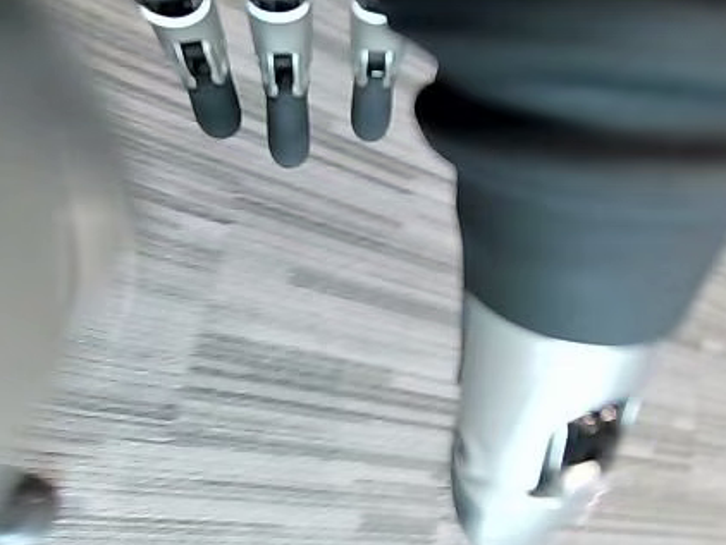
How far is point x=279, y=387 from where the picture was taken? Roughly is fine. approx. 60 centimeters
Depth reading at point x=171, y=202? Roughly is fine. approx. 53 centimeters
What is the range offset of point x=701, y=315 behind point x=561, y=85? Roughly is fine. approx. 97 centimeters
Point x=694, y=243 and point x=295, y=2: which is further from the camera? point x=295, y=2
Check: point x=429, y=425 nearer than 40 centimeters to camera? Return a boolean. false
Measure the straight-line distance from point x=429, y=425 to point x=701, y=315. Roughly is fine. approx. 65 centimeters
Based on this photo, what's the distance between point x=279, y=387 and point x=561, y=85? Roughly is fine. approx. 57 centimeters
